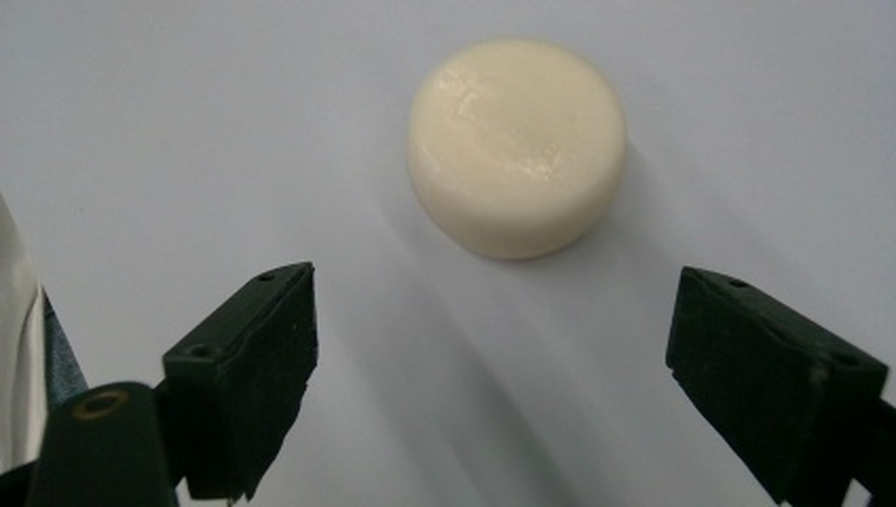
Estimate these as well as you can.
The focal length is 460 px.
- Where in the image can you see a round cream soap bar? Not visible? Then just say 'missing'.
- 516,146
